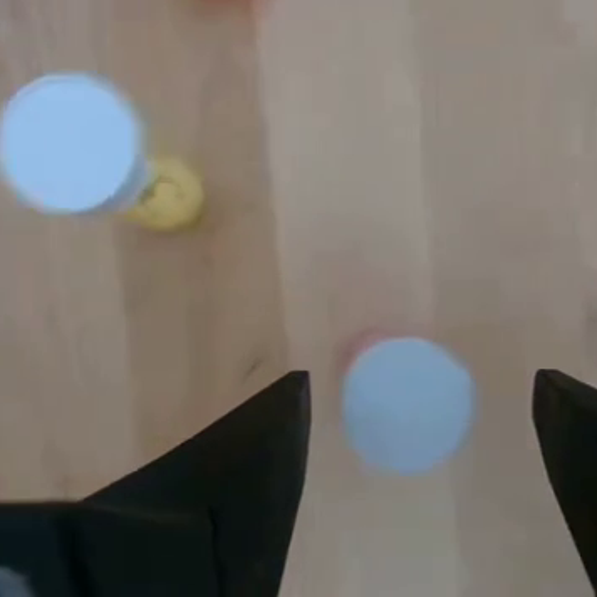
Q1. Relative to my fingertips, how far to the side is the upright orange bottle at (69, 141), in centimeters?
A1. Around 6.6 cm to the left.

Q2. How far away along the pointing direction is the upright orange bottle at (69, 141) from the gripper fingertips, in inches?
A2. Approx. 0.3 in.

